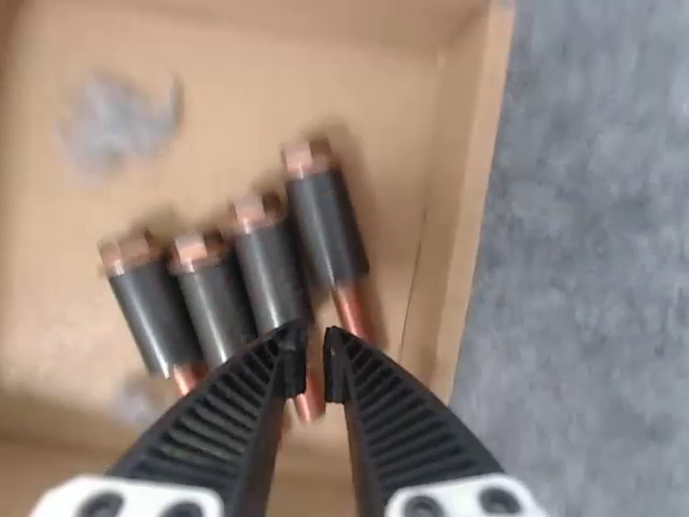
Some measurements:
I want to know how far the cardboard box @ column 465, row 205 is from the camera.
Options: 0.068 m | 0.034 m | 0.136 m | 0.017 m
0.136 m
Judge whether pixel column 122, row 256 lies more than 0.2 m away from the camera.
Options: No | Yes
No
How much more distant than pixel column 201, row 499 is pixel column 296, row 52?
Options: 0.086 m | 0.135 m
0.086 m
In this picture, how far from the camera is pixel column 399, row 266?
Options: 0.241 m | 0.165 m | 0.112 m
0.165 m
